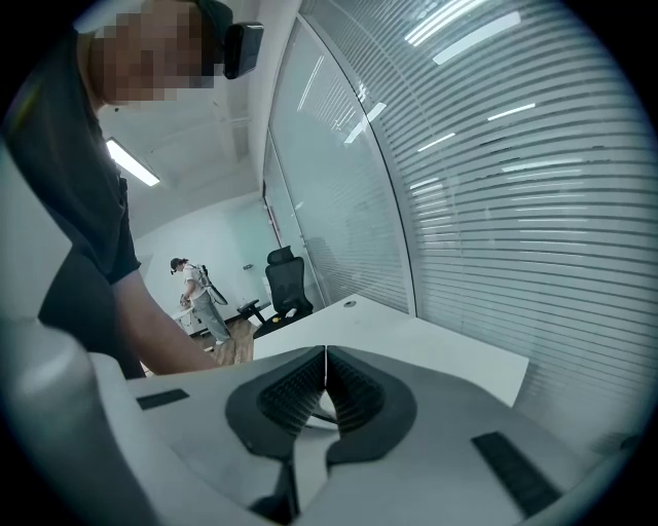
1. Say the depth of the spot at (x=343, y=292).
105.7 centimeters.
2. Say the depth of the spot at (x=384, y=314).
59.8 centimeters.
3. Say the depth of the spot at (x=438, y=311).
44.1 centimeters.
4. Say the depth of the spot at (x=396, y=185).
42.2 centimeters.
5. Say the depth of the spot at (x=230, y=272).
282.2 centimeters.
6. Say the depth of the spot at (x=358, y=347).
46.8 centimeters.
